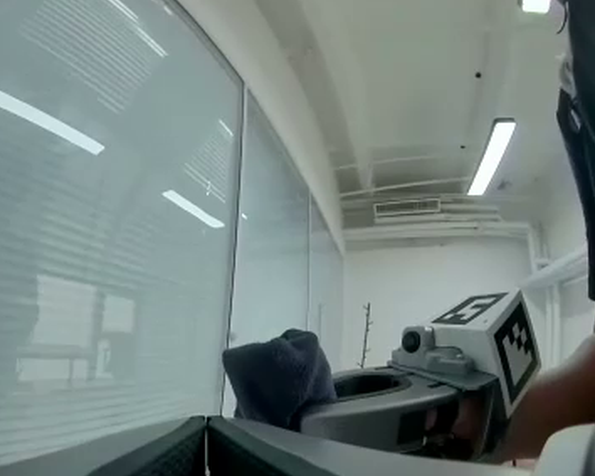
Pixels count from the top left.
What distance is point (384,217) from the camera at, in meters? 3.194
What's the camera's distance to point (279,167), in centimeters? 151.2
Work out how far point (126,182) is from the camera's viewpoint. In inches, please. 19.3
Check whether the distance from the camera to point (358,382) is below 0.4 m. Yes
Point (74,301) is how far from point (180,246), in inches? 13.1
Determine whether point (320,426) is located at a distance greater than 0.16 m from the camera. No
